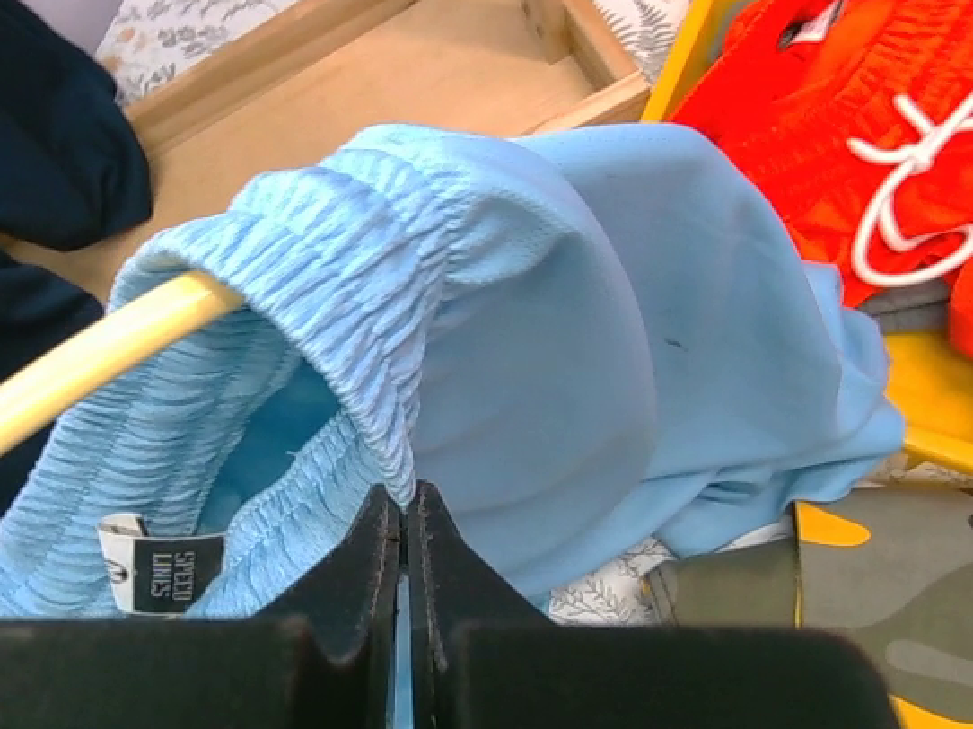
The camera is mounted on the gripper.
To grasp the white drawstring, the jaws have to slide right.
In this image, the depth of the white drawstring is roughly 0.35 m.
